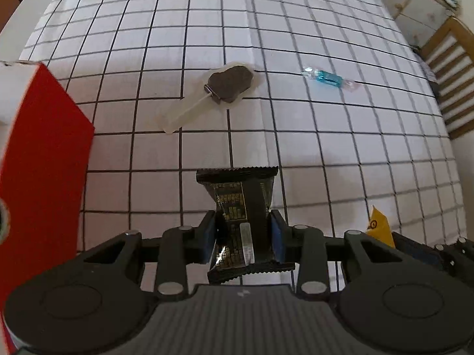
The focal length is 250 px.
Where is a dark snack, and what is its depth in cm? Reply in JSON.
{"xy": [242, 193], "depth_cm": 13.2}
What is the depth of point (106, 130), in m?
0.212
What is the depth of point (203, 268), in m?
0.186
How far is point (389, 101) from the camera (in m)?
0.287
